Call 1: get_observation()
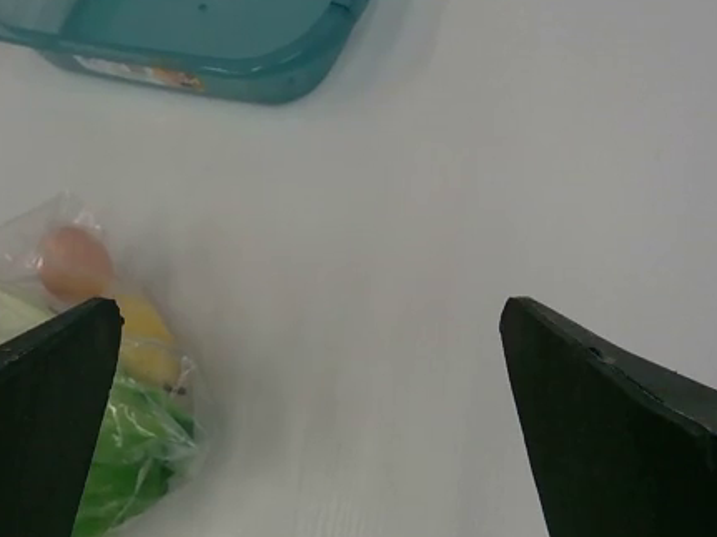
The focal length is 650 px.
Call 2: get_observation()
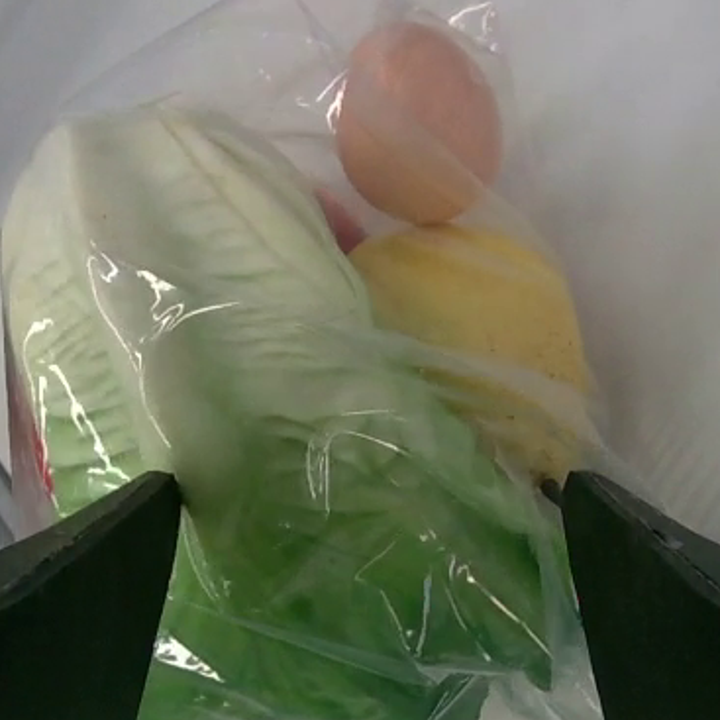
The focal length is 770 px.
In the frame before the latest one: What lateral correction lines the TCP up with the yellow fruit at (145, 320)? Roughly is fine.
111 mm left.

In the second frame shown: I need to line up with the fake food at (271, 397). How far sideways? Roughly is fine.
18 mm left, roughly.

